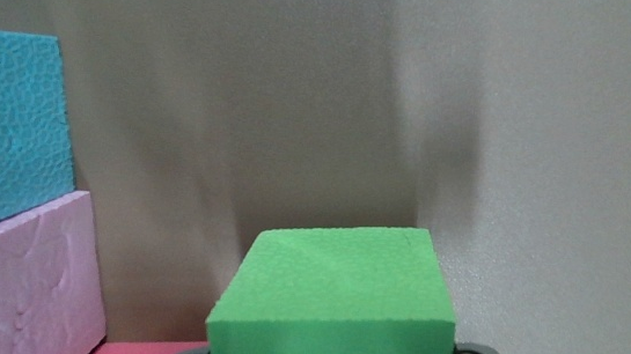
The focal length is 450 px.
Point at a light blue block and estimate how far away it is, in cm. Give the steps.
Location: (28, 123)
Endpoints: (36, 35), (36, 206)
Apparent size = 206 - 35 = 171 px
True size ≈ 6.0 cm
Distance = focal length * true size / apparent size = 450 * 6.0 / 171 = 15.8 cm
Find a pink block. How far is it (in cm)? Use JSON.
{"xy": [39, 302], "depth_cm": 15.1}
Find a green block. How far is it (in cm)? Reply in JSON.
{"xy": [334, 319], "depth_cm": 10.3}
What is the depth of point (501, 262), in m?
0.181
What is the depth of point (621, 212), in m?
0.177
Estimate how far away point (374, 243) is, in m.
0.144
